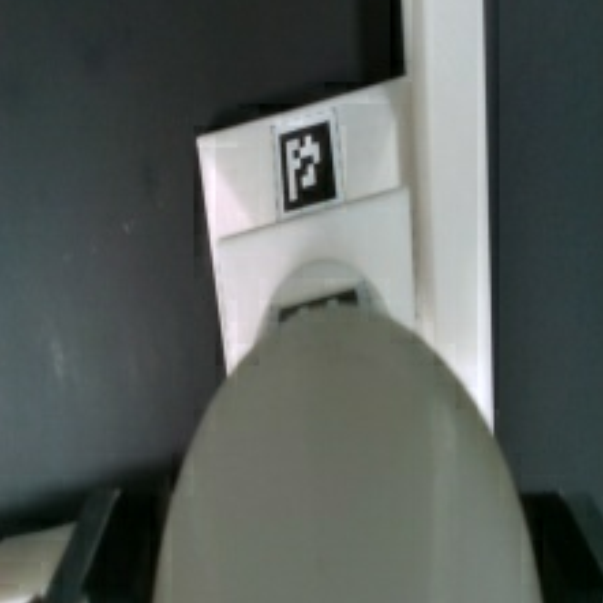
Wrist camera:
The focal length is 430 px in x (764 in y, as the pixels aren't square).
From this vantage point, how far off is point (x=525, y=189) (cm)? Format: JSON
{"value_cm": 18.6}

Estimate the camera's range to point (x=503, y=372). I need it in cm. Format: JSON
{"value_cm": 19.8}

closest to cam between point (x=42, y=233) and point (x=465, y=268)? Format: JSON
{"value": "point (x=465, y=268)"}

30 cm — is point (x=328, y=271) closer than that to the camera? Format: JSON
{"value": true}

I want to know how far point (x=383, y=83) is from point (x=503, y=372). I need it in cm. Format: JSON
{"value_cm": 9.5}

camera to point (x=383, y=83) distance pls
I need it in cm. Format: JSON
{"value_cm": 16.9}

